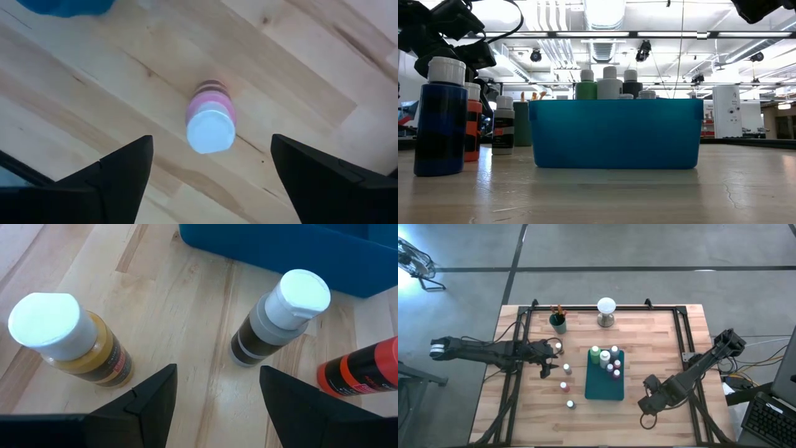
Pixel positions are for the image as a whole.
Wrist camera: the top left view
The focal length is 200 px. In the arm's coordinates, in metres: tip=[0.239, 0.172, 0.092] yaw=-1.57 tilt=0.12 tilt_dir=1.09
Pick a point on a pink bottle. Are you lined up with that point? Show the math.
Pink bottle: at (211, 121)
Where the gripper would land: (217, 145)
Offset right in the picture ≈ -0.003 m
Offset up in the picture ≈ 0.013 m
Picture right, in the arm's axes = (cos(yaw), sin(yaw)) = (cos(-1.57), sin(-1.57)) = (0.001, -1.000)
Picture up, in the arm's axes = (-sin(yaw), cos(yaw)) = (1.000, 0.001)
Move = offset right · picture right + offset up · picture up = -0.003 · (0.001, -1.000) + 0.013 · (1.000, 0.001) = (0.013, 0.003) m
New position = tip + move = (0.239, 0.172) + (0.013, 0.003) = (0.252, 0.175) m
Length of the move = √(0.013² + 0.003²) = 0.013 m
Lined up (within 0.02 m)? 0.013 < 0.02, so yes
